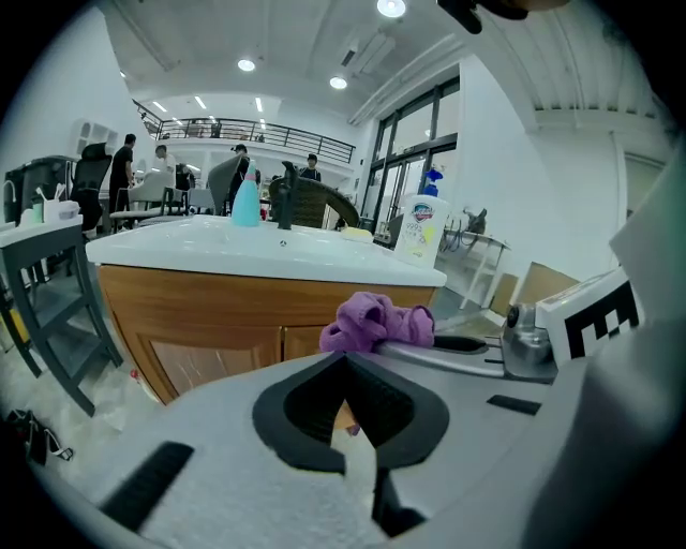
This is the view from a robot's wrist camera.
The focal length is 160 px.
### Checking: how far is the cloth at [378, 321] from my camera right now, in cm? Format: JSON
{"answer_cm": 12.5}

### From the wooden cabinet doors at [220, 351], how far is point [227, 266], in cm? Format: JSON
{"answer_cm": 14.3}

